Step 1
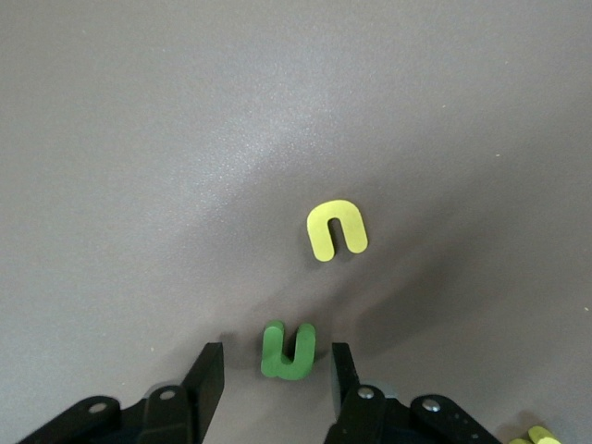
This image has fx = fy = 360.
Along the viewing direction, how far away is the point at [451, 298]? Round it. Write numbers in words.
sixteen centimetres
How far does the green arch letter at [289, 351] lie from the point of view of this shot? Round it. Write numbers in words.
seventeen centimetres
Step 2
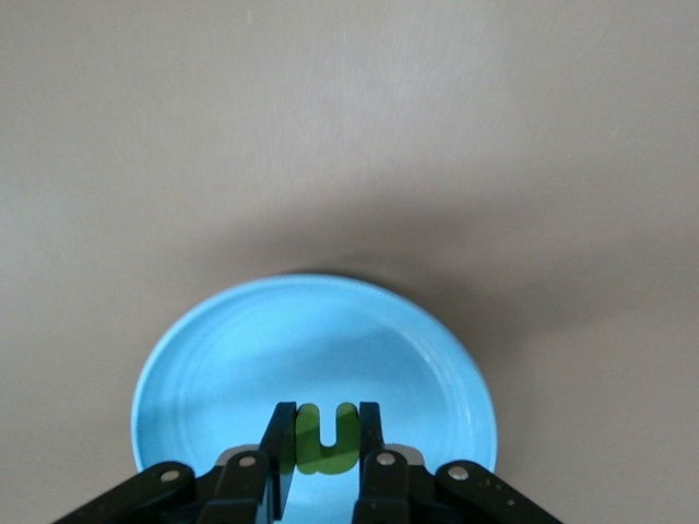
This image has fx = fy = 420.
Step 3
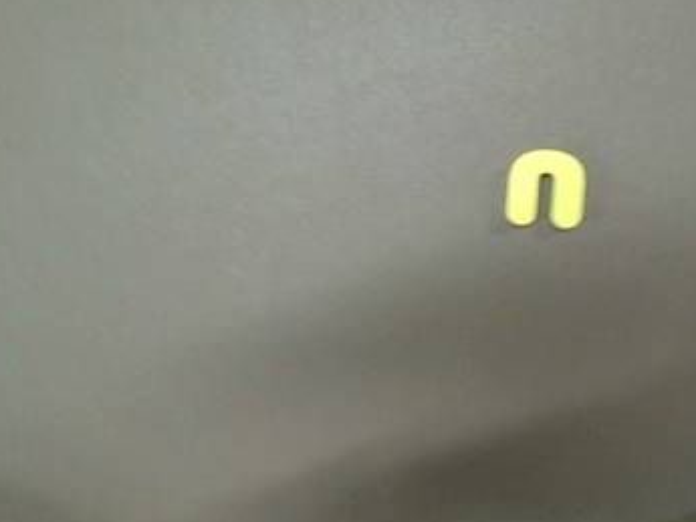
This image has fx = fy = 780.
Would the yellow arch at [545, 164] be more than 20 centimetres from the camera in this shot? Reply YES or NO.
YES
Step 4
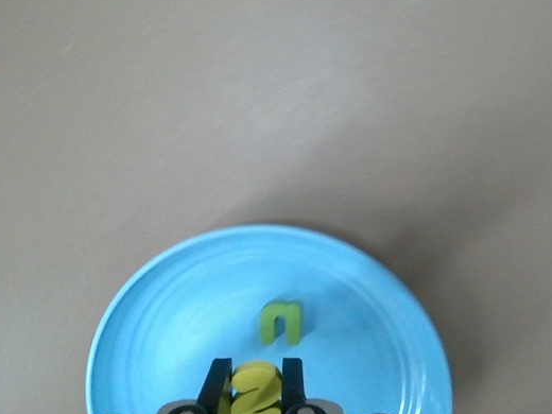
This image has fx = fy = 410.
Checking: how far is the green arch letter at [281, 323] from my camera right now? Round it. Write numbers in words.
twenty-three centimetres
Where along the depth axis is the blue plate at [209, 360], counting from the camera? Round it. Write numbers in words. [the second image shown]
twenty-four centimetres
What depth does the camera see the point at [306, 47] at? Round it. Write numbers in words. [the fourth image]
twenty-two centimetres
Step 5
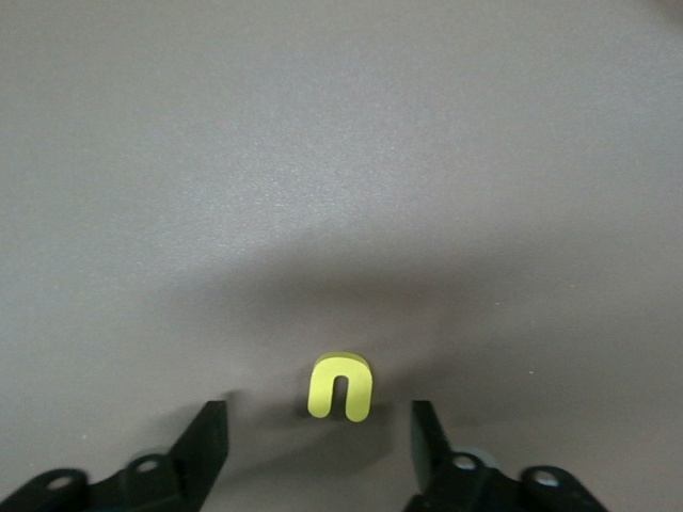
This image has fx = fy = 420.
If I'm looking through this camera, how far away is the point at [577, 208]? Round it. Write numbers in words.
sixteen centimetres
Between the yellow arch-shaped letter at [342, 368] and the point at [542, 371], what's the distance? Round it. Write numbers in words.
eight centimetres
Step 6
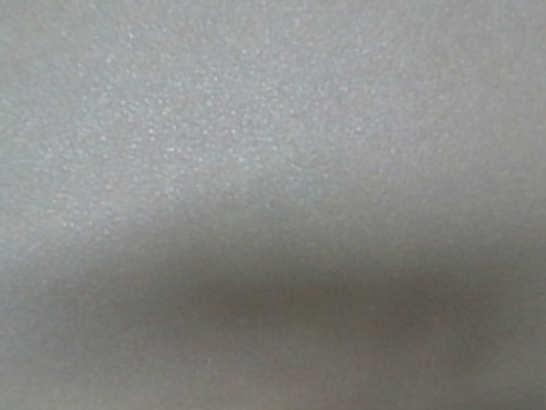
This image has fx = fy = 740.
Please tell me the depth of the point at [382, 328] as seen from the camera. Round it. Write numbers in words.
fifteen centimetres
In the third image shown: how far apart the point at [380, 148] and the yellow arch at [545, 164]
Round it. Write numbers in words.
five centimetres
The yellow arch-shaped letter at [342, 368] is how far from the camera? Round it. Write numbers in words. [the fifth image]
sixteen centimetres
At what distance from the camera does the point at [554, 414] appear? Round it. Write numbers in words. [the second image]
twenty-five centimetres
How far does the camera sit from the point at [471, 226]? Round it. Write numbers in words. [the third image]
twenty-five centimetres
